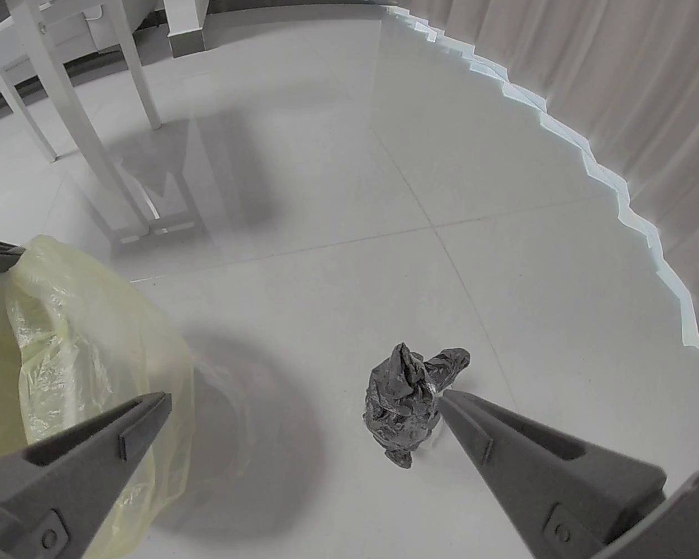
**Question:** In three-dimensional space, how far apart are the surface at [357, 14] and the surface at [357, 163]?
**Answer:** roughly 1426 millimetres

**Question:** How far do you reckon the surface at [263, 188] is from the surface at [422, 297]?
**Answer:** About 353 millimetres apart.

**Question:** What distance is there between the surface at [287, 515] and the surface at [198, 327]?
**Answer:** About 278 millimetres apart.

**Question:** Compare the surface at [287, 515] with the surface at [467, 284]: which one is closer to the camera?
**Answer:** The closer one is the surface at [287, 515].

**Question:** Give the depth of the surface at [198, 327] relative to the camera.
**Answer:** About 383 millimetres from the camera.

**Question:** If I'm looking through this camera, how far away is the surface at [357, 163]?
**Answer:** It's 588 millimetres away.

**Question:** For this photo, is the surface at [422, 297] or the surface at [357, 14] closer to the camera?
**Answer:** The surface at [422, 297], I think.

